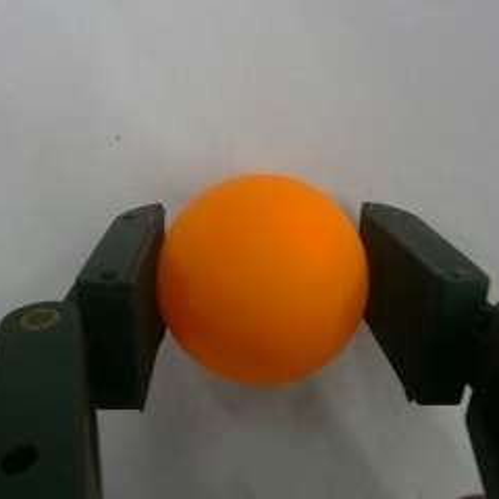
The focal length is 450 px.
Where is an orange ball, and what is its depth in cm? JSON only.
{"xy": [263, 269], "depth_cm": 7.6}
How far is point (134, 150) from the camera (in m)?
0.109
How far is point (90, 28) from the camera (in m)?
0.108
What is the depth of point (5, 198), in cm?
10.8
